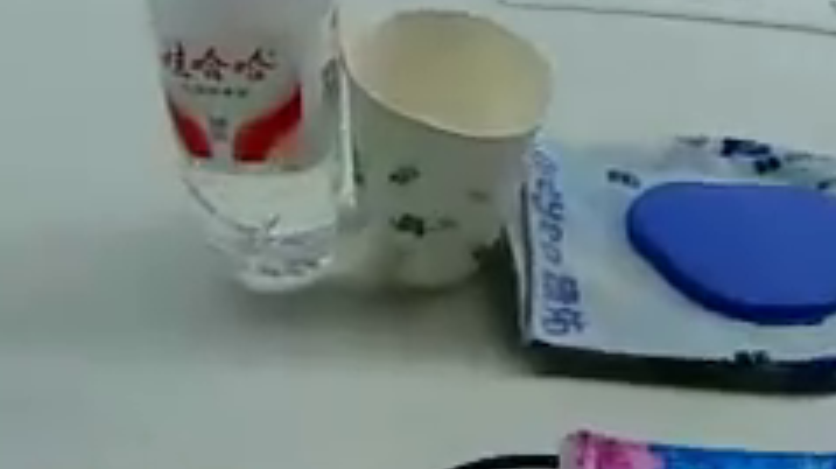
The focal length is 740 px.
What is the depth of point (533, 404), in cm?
23.2
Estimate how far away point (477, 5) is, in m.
0.425
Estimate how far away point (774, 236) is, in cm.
27.8
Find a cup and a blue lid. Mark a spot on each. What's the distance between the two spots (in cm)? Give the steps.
Cup: pixel (449, 92), depth ~ 25.1 cm
Blue lid: pixel (767, 253), depth ~ 27.0 cm
Difference in the image plane ~ 13.8 cm
Depth difference = 27.0 - 25.1 = 1.9 cm
Straight-line distance = sqrt(difference in the image plane**2 + depth difference**2) = sqrt(13.8**2 + 1.9**2) = 13.9 cm
